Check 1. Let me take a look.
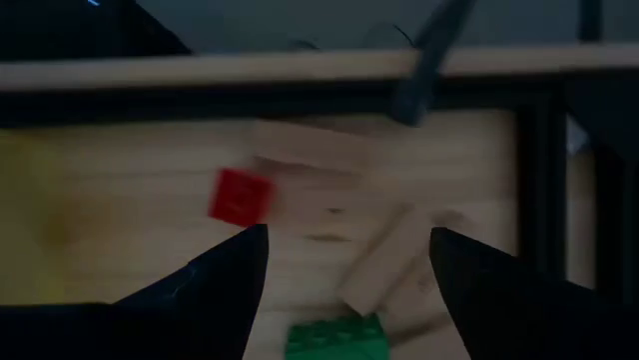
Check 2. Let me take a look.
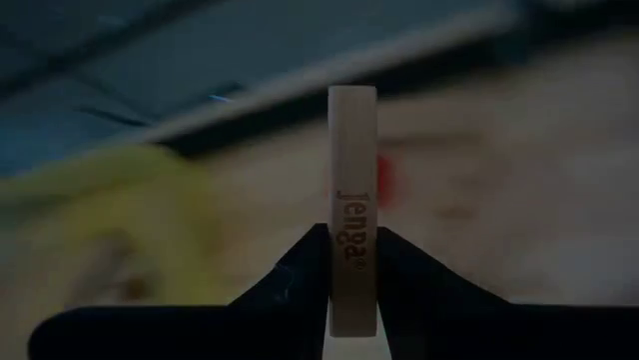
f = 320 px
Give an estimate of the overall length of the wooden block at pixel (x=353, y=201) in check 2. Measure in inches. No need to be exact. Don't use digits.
three inches
